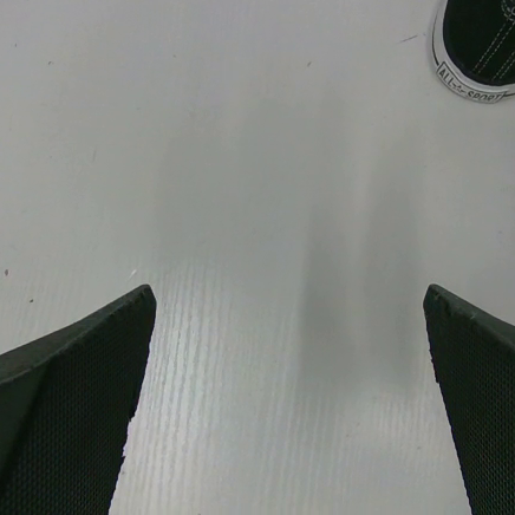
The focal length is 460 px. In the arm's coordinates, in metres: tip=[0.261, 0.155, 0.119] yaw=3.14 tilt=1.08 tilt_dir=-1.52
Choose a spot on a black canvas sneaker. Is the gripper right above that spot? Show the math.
Black canvas sneaker: at (499, 19)
Spot straight below the gripper: (309, 311)
Offset right in the picture ≈ 0.092 m
Offset up in the picture ≈ 0.125 m
Picture right, in the arm's axes = (cos(yaw), sin(yaw)) = (cos(3.14), sin(3.14)) = (-1.000, 0.002)
Picture up, in the arm's axes = (-sin(yaw), cos(yaw)) = (-0.002, -1.000)
Move = offset right × picture right + offset up × picture up = 0.092 × (-1.000, 0.002) + 0.125 × (-0.002, -1.000) = (-0.092, -0.125) m
New position = tip + move = (0.261, 0.155) + (-0.092, -0.125) = (0.169, 0.030) m
Length of the move = √((-0.092)² + (-0.125)²) = 0.155 m
Lined up (within 0.02 m)? 0.155 ≥ 0.02, so no
